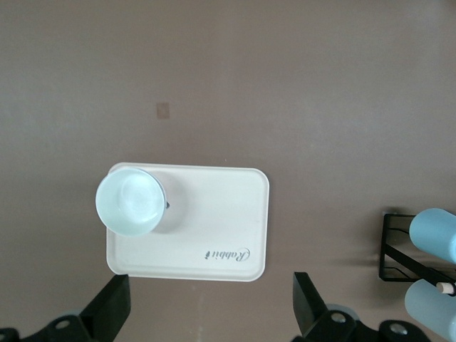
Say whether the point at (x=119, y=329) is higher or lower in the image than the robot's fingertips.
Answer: lower
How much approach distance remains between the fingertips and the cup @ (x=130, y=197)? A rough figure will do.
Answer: about 35cm
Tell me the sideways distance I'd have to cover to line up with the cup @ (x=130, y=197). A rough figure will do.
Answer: 18cm left
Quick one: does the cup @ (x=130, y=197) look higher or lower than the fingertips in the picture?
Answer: higher
